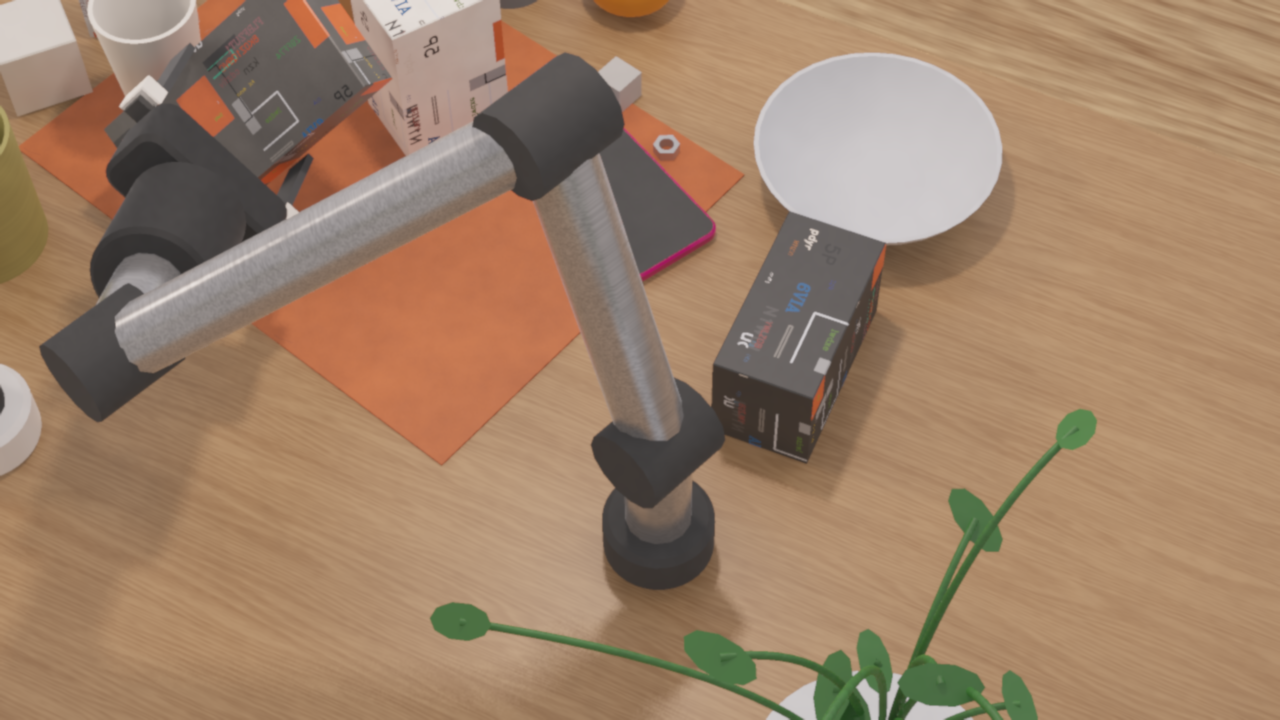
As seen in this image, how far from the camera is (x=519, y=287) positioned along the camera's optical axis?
1429 millimetres

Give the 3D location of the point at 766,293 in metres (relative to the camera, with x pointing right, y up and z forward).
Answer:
(0.079, 0.041, 1.333)

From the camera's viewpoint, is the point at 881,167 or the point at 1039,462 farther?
the point at 881,167

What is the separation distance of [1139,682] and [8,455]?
70.4 centimetres

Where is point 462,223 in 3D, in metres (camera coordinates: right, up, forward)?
(-0.121, 0.093, 1.460)

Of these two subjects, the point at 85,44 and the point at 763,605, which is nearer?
the point at 763,605

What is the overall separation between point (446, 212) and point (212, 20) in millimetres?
558

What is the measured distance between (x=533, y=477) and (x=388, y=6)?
325 millimetres

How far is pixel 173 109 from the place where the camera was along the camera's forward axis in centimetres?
127.8

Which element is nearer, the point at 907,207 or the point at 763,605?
the point at 763,605

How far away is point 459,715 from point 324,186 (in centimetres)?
41.2

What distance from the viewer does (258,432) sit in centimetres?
136.9

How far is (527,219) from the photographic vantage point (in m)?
1.461

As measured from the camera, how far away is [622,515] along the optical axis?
1.289m

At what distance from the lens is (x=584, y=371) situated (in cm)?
139.3

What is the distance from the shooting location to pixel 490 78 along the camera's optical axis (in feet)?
4.821

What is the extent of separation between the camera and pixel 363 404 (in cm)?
137.8

